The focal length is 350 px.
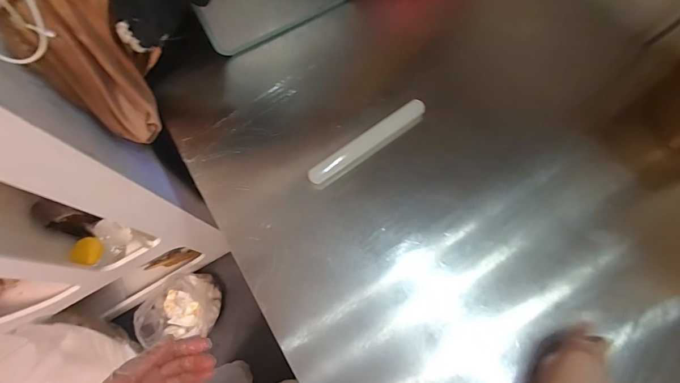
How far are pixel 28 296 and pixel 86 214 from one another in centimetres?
37.8

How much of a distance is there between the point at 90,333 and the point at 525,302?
5.546 ft

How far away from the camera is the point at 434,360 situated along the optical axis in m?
2.045

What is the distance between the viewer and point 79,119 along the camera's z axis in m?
0.587

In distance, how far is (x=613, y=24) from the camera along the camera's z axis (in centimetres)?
72.9

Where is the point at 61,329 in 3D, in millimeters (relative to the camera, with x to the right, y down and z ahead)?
(-808, 400, 1008)

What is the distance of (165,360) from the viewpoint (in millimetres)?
371

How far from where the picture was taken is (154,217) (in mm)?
1020

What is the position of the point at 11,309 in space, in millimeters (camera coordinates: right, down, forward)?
(-940, 337, 995)

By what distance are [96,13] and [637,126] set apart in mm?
928

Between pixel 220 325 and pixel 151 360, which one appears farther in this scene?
pixel 220 325

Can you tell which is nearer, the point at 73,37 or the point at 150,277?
the point at 73,37

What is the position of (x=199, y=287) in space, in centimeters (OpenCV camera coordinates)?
(-51.3, 35.2, 127.2)

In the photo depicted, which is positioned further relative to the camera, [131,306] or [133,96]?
[131,306]

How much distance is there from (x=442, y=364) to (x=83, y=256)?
1.863 metres

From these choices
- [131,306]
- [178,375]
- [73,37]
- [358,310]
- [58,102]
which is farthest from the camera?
[358,310]

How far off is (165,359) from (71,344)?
0.952 m

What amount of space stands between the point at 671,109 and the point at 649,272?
487 millimetres

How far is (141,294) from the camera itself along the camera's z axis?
1.276 metres

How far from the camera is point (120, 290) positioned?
130.8cm

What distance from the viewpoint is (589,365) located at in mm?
415

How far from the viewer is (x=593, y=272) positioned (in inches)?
41.29

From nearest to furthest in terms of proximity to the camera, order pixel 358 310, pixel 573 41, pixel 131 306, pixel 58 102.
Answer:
pixel 58 102
pixel 573 41
pixel 131 306
pixel 358 310
